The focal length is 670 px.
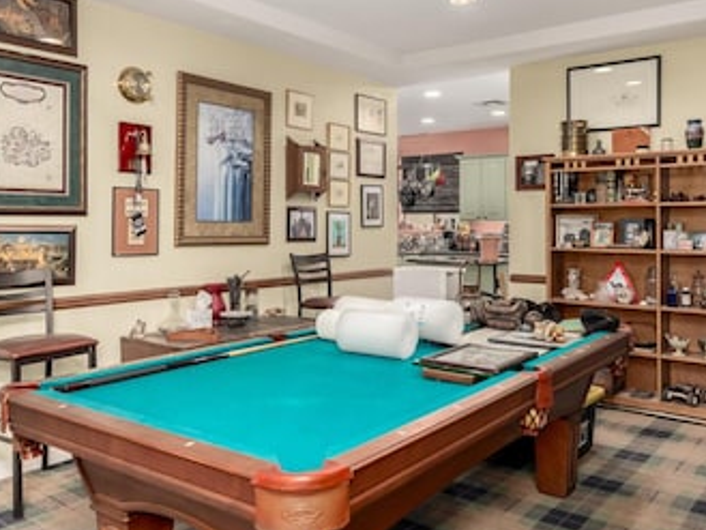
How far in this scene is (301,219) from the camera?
5.27 metres

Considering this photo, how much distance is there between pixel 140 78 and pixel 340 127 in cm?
195

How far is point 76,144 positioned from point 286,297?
1.99m

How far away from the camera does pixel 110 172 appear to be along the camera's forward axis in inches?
156

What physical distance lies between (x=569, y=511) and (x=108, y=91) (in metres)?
3.33

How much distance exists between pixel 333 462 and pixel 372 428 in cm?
30

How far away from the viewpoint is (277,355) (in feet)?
9.31

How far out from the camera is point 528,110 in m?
5.48

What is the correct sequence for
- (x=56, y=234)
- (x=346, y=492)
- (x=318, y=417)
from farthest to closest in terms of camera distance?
1. (x=56, y=234)
2. (x=318, y=417)
3. (x=346, y=492)

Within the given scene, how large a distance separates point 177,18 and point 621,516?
370cm

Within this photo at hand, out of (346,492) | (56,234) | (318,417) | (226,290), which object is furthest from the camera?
(226,290)

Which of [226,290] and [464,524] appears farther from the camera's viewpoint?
[226,290]

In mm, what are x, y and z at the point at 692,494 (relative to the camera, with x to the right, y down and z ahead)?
(1645, 1105, 3281)

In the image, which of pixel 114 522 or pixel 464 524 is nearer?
pixel 114 522

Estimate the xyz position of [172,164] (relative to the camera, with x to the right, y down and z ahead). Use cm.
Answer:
(-115, -65, 428)

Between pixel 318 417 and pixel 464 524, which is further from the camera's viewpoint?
pixel 464 524

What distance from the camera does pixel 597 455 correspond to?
3807 mm

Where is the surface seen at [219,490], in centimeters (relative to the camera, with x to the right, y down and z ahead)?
(-30, 51, 156)

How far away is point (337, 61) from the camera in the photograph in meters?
5.24

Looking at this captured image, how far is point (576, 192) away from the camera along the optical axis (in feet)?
16.9

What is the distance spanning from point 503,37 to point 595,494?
3.33 m

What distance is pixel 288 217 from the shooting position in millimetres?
5175

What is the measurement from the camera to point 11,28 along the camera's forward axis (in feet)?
11.3
